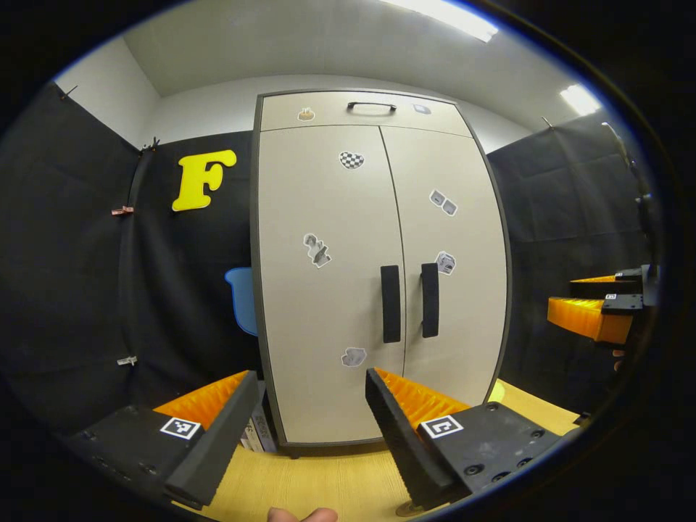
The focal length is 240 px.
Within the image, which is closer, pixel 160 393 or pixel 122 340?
pixel 122 340

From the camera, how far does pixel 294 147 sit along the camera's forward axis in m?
0.431

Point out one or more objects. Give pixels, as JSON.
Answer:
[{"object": "cabinet", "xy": [382, 275]}]

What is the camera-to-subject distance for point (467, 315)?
43.6 centimetres

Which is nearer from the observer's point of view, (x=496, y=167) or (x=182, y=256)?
(x=182, y=256)

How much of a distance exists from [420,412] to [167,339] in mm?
1018

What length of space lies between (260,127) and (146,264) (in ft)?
2.498

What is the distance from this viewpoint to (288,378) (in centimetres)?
39.9

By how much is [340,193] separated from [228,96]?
1.293 m

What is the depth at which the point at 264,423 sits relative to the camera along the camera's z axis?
1.507 feet

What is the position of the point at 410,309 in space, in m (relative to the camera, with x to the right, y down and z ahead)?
(0.121, 0.104, 0.422)

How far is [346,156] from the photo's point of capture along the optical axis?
0.445 m

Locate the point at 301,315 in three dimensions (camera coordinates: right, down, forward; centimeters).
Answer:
(-8.3, 11.3, 41.0)

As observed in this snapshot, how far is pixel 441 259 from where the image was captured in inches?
16.96

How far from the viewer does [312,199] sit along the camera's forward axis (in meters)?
0.427

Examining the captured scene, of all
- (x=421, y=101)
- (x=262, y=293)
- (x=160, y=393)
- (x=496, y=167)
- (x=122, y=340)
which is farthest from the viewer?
(x=496, y=167)

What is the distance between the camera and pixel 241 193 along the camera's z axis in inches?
33.85

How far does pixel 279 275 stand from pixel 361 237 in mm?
173
